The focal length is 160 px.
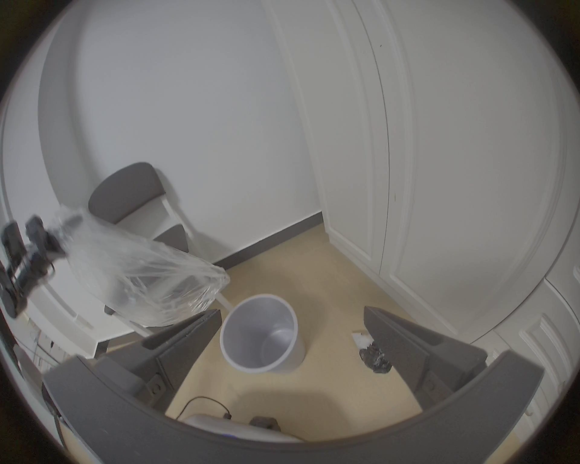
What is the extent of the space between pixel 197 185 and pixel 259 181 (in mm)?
326

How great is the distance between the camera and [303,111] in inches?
19.82

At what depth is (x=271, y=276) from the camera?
2.769ft

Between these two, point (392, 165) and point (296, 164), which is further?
point (296, 164)

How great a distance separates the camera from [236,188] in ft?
2.572

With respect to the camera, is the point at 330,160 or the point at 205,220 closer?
the point at 330,160

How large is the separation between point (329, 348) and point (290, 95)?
1.153m

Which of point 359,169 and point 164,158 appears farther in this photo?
point 164,158

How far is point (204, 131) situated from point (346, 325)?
1.033m

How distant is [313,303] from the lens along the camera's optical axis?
64.6 centimetres

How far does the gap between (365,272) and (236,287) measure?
0.688 m

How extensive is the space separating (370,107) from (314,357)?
76.3 cm

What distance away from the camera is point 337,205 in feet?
2.090

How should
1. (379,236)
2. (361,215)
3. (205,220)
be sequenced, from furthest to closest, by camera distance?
(205,220) → (361,215) → (379,236)

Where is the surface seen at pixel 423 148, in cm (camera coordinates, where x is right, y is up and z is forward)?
(25.8, 16.3, 21.9)

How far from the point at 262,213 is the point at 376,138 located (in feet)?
2.331

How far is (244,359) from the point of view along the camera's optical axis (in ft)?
1.241

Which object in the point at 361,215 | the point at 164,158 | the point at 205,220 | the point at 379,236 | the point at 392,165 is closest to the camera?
the point at 392,165

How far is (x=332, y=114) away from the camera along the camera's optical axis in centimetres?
39.1

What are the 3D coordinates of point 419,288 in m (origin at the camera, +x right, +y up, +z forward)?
(0.395, -0.168, 0.374)

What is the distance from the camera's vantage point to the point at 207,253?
0.876 metres

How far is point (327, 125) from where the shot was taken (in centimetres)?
44.3

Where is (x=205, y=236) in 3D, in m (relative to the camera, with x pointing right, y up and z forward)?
(-0.480, -0.020, 0.829)
